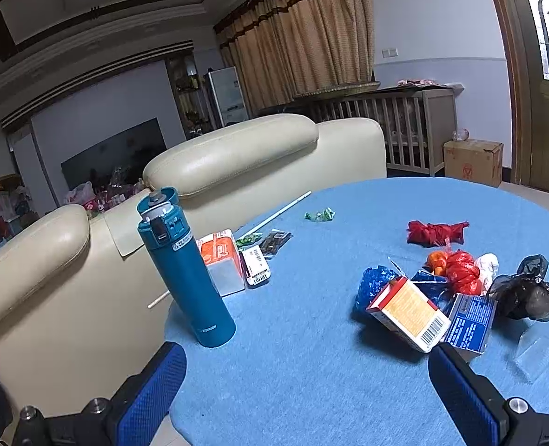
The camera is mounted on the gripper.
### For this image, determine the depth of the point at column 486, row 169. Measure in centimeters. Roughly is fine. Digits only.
174

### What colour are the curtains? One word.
Brown

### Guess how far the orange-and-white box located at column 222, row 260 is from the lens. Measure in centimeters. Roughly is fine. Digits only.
48

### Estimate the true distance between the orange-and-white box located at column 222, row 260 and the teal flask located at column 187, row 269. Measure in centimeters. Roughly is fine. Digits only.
13

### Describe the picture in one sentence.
A tilted view of a living room shows a blue surface holding a bottle, small boxes and crumpled plastic bags, with a cream sofa behind it and gripper fingers at the bottom edge.

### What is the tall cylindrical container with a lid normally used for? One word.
Drinking

